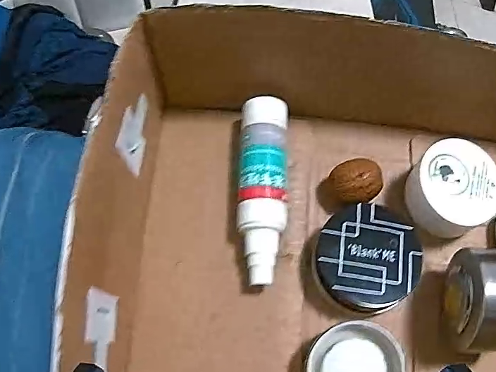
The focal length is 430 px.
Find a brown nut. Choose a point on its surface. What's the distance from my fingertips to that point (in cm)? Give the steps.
Where the fingertips would meet: pixel (269, 356), depth ≈ 13.1 cm
Brown nut: pixel (354, 180), depth ≈ 28.9 cm
Forward = object depth - fingertip depth = 28.9 - 13.1 = 15.8 cm
Right of the fingertips ≈ 5.7 cm
Down from the fingertips ≈ -7.8 cm
Straight-line distance = sqrt(forward^2 + right^2 + down^2) = sqrt(15.8^2 + 5.7^2 + (-7.8)^2) = 18.5 cm
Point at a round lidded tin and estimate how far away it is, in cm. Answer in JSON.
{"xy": [356, 370], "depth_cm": 26.1}
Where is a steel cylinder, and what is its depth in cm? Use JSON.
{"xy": [493, 299], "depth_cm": 22.8}
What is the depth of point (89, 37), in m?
0.67
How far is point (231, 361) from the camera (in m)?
0.28
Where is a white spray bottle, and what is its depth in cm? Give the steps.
Position in the image: (264, 182)
Edge pixels: (237, 191), (287, 192)
Span in the image = sqrt((287 - 237)^2 + (192 - 191)^2) = 50 px
True span ≈ 3.3 cm
Distance from the camera = focal length * true span / span in the image = 430 * 3.3 / 50 = 28.4 cm
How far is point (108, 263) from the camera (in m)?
0.24
